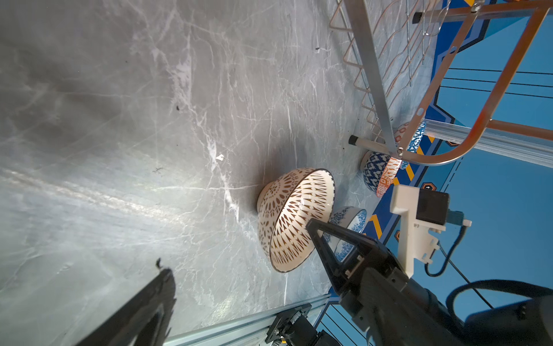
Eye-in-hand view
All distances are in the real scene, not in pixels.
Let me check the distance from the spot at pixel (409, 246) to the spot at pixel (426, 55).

19.0 inches

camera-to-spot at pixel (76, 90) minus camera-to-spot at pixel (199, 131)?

-2.1 inches

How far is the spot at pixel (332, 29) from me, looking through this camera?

8.5 inches

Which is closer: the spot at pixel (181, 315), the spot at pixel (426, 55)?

the spot at pixel (181, 315)

